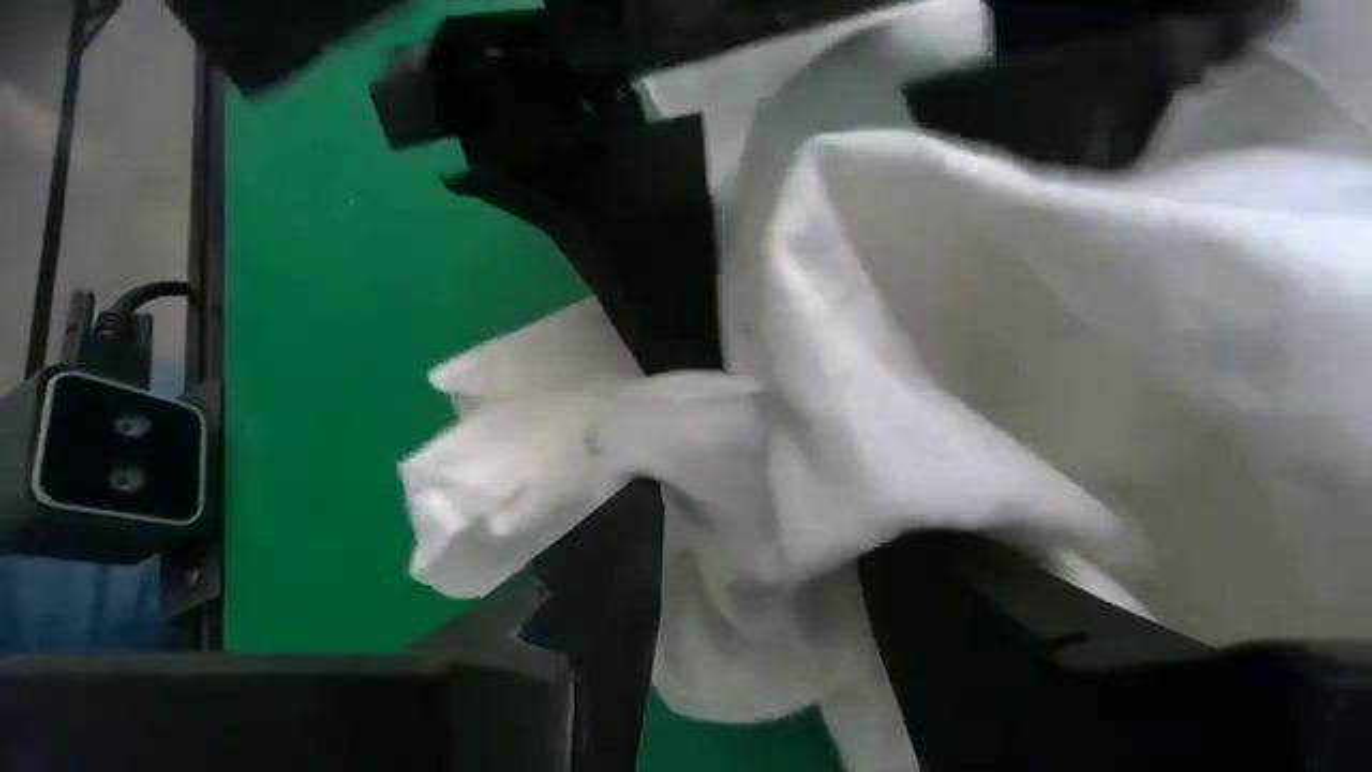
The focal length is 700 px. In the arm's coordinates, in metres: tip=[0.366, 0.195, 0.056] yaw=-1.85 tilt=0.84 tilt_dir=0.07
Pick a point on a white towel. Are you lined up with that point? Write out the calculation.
White towel: pixel (751, 537)
Going straight down, the gripper lands at: (756, 507)
Offset right in the image: about -0.002 m
Offset up in the image: about -0.003 m
Image right, in the arm's axes = (cos(yaw), sin(yaw)) = (cos(-1.85), sin(-1.85)) = (-0.276, -0.961)
Image up, in the arm's axes = (-sin(yaw), cos(yaw)) = (0.961, -0.276)
Move = offset right * image right + offset up * image up = -0.002 * (-0.276, -0.961) + (-0.003) * (0.961, -0.276) = (-0.002, 0.003) m
Goal = tip + move = (0.366, 0.195) + (-0.002, 0.003) = (0.364, 0.198) m
Length of the move = sqrt((-0.002)^2 + 0.003^2) = 0.004 m
Lined up (within 0.02 m)? 0.004 < 0.02, so yes
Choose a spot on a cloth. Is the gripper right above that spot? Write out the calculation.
Cloth: pixel (1030, 322)
Going straight down, the gripper lands at: (756, 507)
Offset right in the image: about 0.043 m
Offset up in the image: about 0.022 m
Image right, in the arm's axes = (cos(yaw), sin(yaw)) = (cos(-1.85), sin(-1.85)) = (-0.276, -0.961)
Image up, in the arm's axes = (-sin(yaw), cos(yaw)) = (0.961, -0.276)
Move = offset right * image right + offset up * image up = 0.043 * (-0.276, -0.961) + 0.022 * (0.961, -0.276) = (0.009, -0.047) m
Goal = tip + move = (0.366, 0.195) + (0.009, -0.047) = (0.375, 0.148) m
Length of the move = sqrt(0.009^2 + (-0.047)^2) = 0.048 m
Lined up (within 0.02 m)? 0.048 >= 0.02, so no
